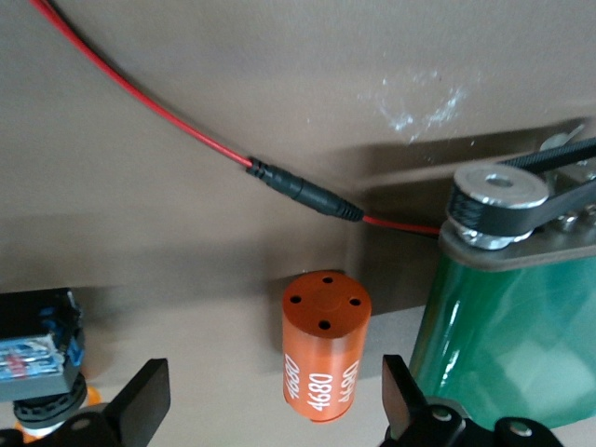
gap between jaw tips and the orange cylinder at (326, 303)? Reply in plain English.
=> Distance from the claw tips to the orange cylinder at (326, 303) is estimated at 3.7 cm.
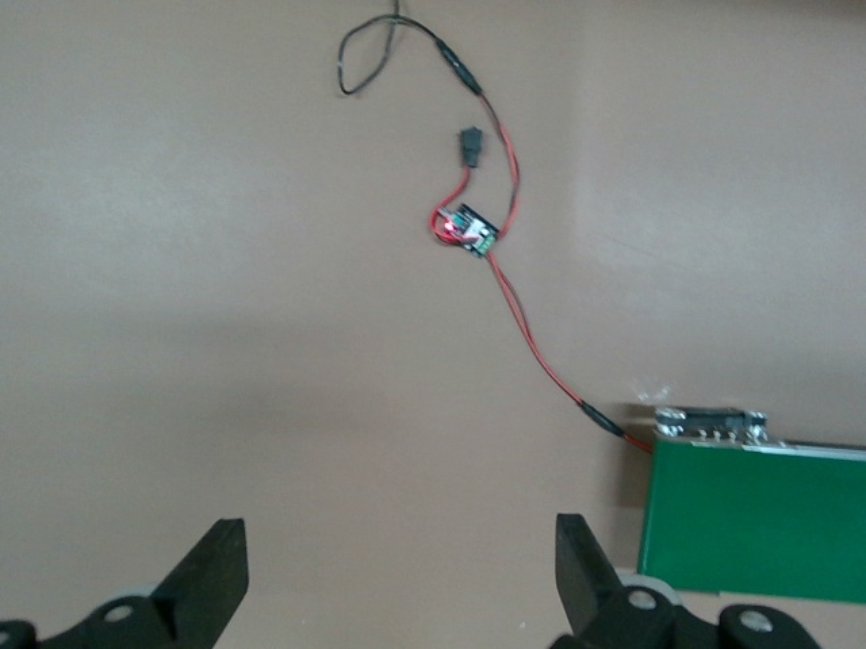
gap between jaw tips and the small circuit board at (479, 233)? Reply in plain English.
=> Distance from the claw tips to the small circuit board at (479, 233) is estimated at 40.9 cm.
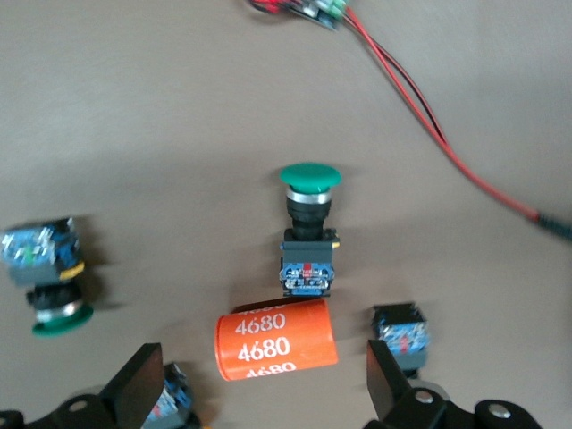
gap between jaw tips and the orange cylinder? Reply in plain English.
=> Distance from the claw tips to the orange cylinder is estimated at 7.1 cm.
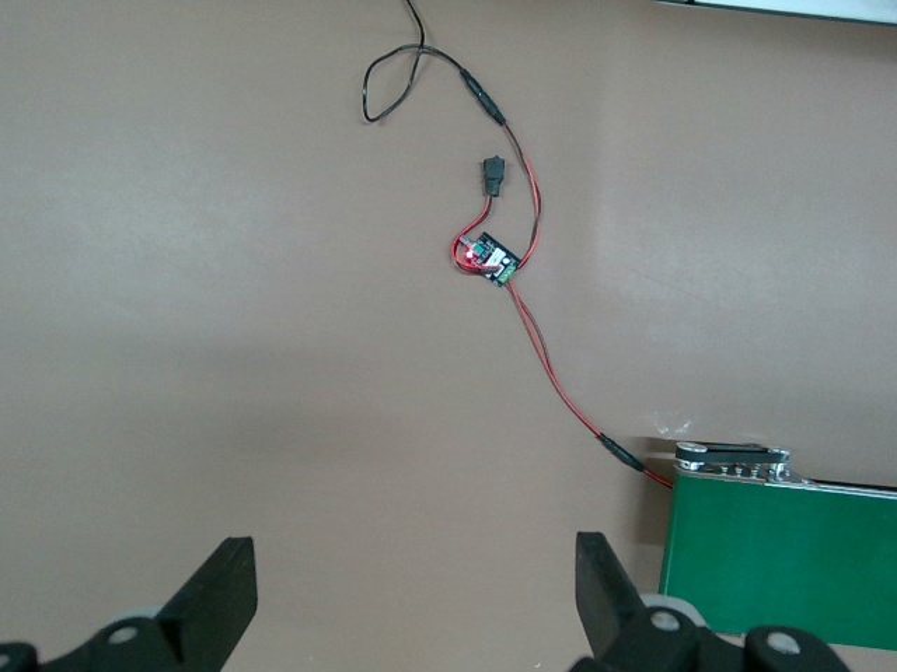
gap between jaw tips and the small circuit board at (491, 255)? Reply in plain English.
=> Distance from the claw tips to the small circuit board at (491, 255) is estimated at 41.8 cm.
